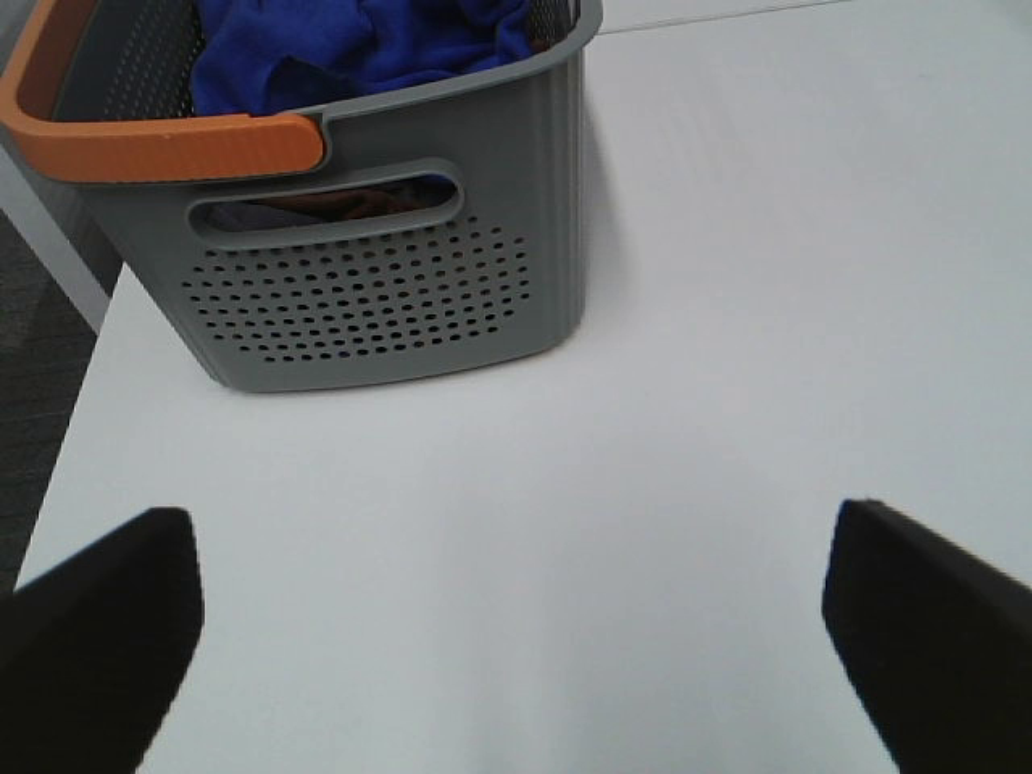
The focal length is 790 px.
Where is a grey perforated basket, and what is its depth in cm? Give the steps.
Location: (463, 282)
Edge pixels: (172, 325), (580, 158)
Span in the image = √((580 − 172)² + (325 − 158)²) = 441 px
Real span ≈ 22.6 cm
Distance from the camera = focal length × real span / span in the image = 790 × 22.6 / 441 = 40.5 cm
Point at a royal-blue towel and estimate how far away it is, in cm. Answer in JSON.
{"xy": [295, 65], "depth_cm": 46.6}
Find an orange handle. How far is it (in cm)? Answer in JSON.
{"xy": [223, 145], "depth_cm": 31.0}
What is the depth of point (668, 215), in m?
0.537
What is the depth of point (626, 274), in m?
0.505
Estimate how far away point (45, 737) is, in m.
0.083
